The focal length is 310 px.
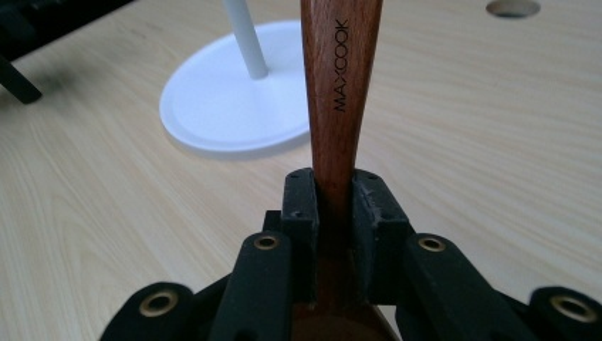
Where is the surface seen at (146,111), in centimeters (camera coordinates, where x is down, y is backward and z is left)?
(-6.3, -33.0, 16.5)

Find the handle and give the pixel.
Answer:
(341,70)

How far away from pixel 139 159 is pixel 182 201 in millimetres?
76

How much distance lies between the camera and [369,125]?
25.6 centimetres

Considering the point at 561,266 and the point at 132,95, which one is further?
the point at 132,95

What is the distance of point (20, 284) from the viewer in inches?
8.71

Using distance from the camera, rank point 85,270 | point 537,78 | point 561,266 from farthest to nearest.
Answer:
point 537,78
point 85,270
point 561,266

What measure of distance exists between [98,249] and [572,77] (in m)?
0.39

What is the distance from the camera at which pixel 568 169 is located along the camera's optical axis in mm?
198

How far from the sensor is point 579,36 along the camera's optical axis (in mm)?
278

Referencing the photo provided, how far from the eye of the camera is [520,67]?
0.874 ft

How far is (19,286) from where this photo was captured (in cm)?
22.1

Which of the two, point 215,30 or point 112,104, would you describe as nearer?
point 112,104

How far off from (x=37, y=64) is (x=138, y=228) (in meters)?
0.41

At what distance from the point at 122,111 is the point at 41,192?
111 millimetres

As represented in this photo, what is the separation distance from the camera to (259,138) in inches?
10.10

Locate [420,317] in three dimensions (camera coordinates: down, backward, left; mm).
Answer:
(30, -63, -25)

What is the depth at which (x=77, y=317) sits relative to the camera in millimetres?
197
